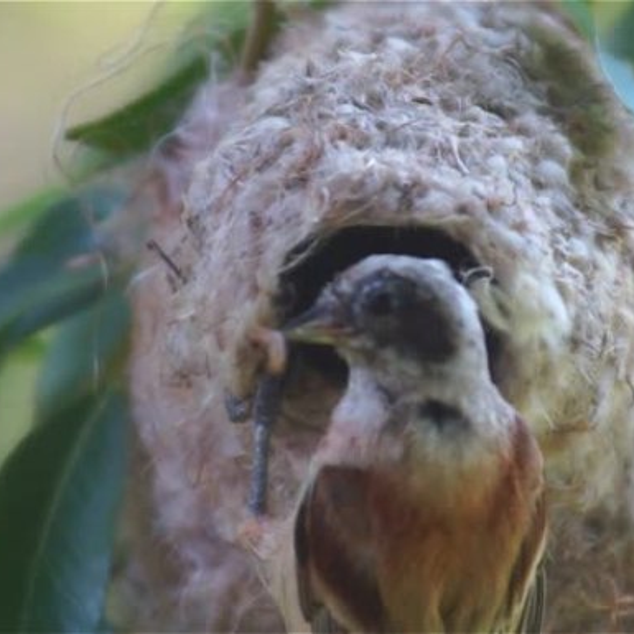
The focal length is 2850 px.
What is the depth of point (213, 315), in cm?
38.1
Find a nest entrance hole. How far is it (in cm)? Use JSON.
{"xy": [343, 257], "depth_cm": 37.2}
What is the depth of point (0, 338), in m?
0.496
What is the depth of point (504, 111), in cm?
40.2
